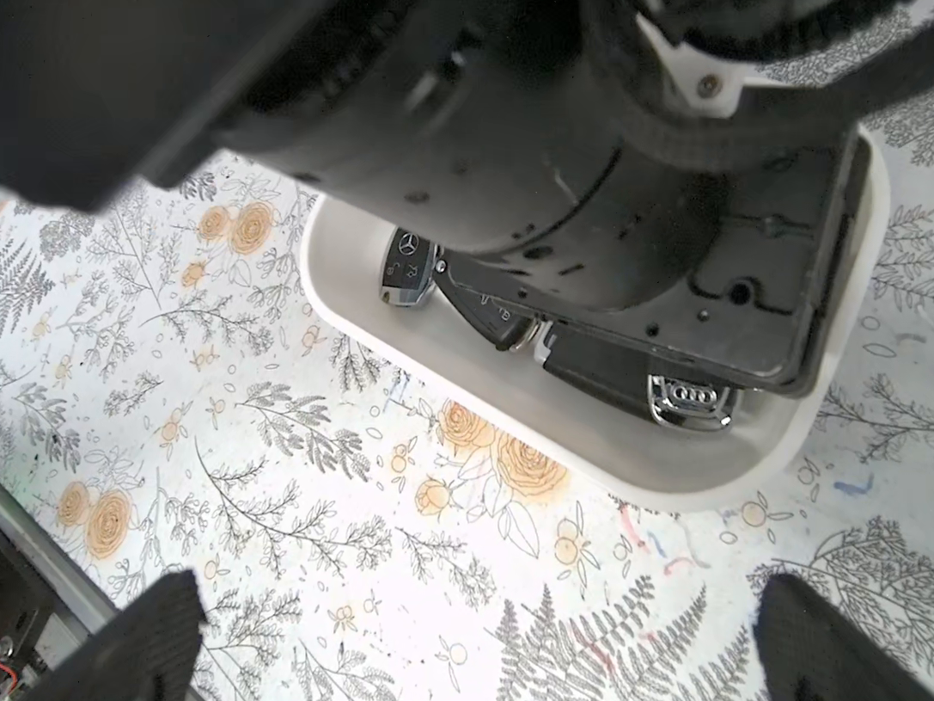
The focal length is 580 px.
[INFO] the black car key @ (408, 267) lateral offset from the gripper axis: left by 42 millimetres
[INFO] the black car key @ (408, 267) ahead of fingertips along the gripper's pointing direction: 239 millimetres
